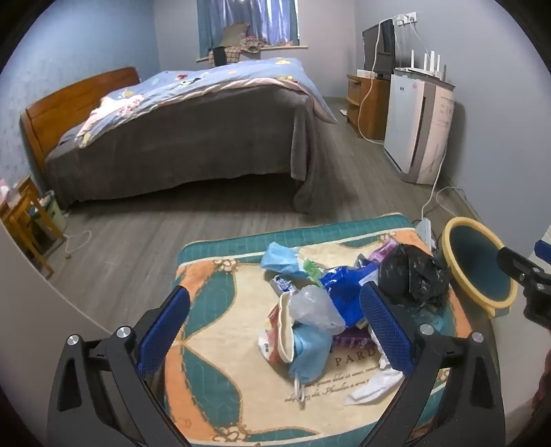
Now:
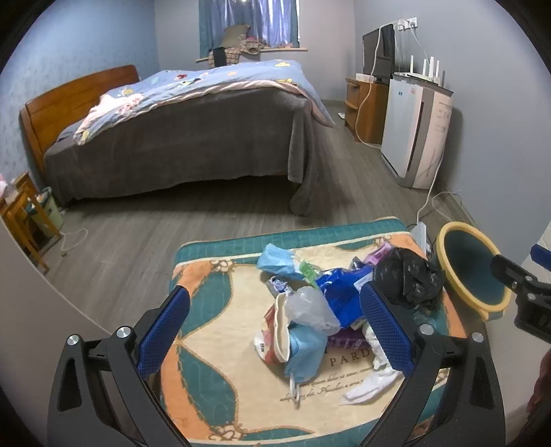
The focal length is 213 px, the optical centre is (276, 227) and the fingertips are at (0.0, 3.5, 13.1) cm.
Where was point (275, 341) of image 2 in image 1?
[279, 341]
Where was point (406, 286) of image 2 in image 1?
[412, 284]
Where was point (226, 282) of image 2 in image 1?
[230, 282]
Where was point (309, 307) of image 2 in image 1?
[312, 307]
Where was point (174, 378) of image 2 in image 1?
[177, 379]
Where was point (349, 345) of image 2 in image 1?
[354, 344]
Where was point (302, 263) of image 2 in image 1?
[306, 261]
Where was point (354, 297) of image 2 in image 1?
[358, 296]
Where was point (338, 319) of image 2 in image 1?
[343, 318]
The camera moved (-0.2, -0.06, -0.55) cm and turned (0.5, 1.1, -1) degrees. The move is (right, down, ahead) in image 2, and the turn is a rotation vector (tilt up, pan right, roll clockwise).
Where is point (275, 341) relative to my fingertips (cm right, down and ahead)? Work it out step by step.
In image 1: (279, 341)
Lens distortion: too large to triangulate
Depth ~ 22.4 cm
Right of the camera ~ -0.1 cm
Down from the camera ~ 13.4 cm
Offset = (right, down, depth) - fingertips = (-0.1, 13.4, 22.4) - (0.0, 3.5, 13.1) = (-0.1, 9.9, 9.3) cm
Between the fingers? no
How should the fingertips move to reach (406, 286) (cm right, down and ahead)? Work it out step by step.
In image 1: (412, 284)
Lens distortion: too large to triangulate
Depth ~ 26.6 cm
Right of the camera ~ 19.5 cm
Down from the camera ~ 9.0 cm
Offset = (right, down, depth) - fingertips = (19.5, 9.0, 26.6) - (0.0, 3.5, 13.1) = (19.5, 5.5, 13.5) cm
Between the fingers? no
